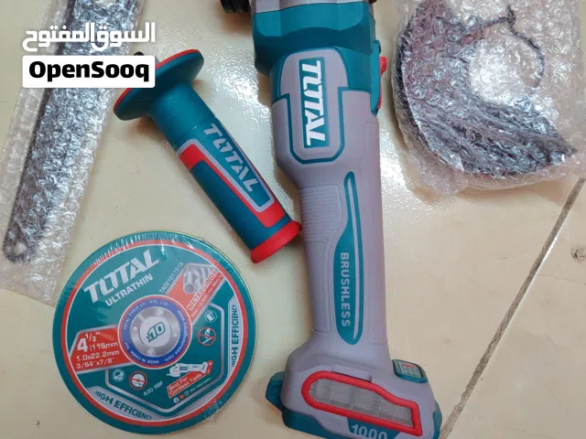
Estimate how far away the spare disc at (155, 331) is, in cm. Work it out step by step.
Edges: (52, 331), (256, 331)
Real size: about 12.0 cm
Apparent size = 256 - 52 = 204 px
Focal length: about 540 px
Depth = focal length * real size / apparent size = 540 * 12.0 / 204 = 31.8 cm
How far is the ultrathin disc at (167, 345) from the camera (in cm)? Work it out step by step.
Edges: (53, 332), (256, 332)
Real size: about 12.1 cm
Apparent size = 256 - 53 = 203 px
Depth = focal length * real size / apparent size = 540 * 12.1 / 203 = 32.2 cm
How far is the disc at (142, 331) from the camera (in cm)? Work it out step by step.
Edges: (52, 329), (257, 330)
Real size: about 12.1 cm
Apparent size = sqrt((257 - 52)^2 + (330 - 329)^2) = 205 px
Depth = focal length * real size / apparent size = 540 * 12.1 / 205 = 31.9 cm
